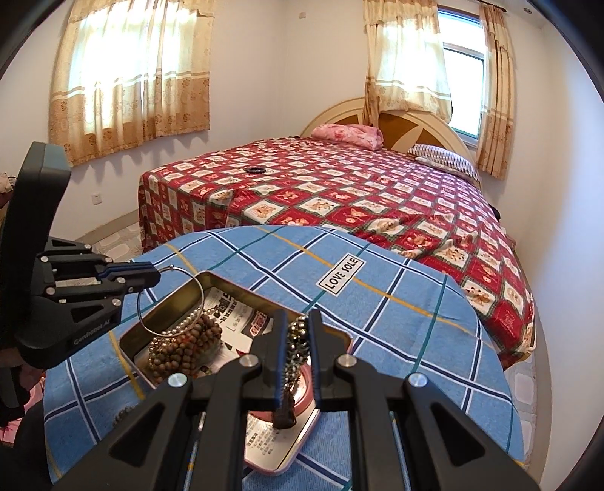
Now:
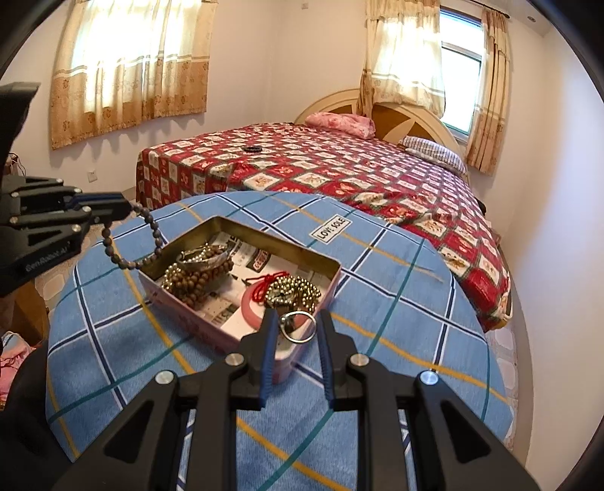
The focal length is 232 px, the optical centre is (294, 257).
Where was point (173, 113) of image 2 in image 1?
[176, 132]
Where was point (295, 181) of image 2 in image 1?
[300, 208]
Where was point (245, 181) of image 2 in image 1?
[246, 211]
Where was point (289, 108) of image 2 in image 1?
[295, 122]
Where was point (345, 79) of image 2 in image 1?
[349, 89]
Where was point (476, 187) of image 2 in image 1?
[489, 193]
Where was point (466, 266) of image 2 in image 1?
[491, 301]
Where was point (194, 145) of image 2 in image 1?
[195, 167]
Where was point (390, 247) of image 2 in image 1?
[410, 293]
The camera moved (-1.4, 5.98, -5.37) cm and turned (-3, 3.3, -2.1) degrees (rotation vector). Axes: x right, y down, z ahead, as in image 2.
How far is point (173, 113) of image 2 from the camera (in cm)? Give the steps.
Same point in image 1: (176, 132)
Lens distortion: too large to triangulate
Depth: about 155.7 cm
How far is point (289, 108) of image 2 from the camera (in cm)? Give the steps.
Same point in image 1: (295, 122)
Lens distortion: too large to triangulate
Depth: about 235.0 cm
